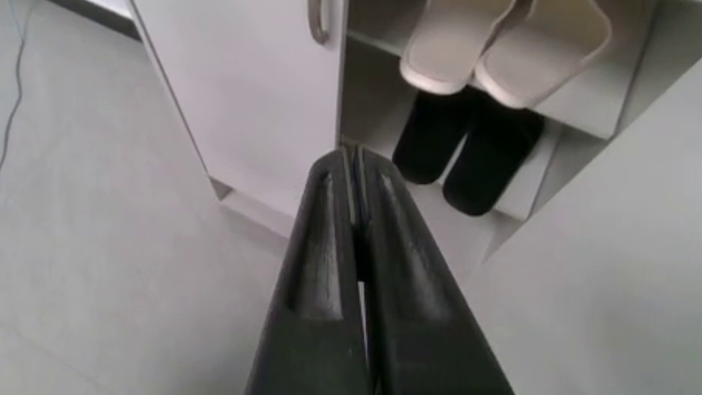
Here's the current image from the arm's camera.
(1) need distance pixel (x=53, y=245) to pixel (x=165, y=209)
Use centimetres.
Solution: 27.0 centimetres
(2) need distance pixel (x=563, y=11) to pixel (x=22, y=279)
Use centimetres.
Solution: 119.3 centimetres
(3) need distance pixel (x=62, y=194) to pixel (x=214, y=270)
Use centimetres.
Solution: 43.6 centimetres
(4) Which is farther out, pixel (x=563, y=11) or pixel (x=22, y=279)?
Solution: pixel (x=22, y=279)
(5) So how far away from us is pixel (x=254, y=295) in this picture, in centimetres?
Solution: 110.8 centimetres
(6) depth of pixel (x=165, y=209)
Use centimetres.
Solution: 117.9 centimetres
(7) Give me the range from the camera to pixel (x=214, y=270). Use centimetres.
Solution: 112.6 centimetres
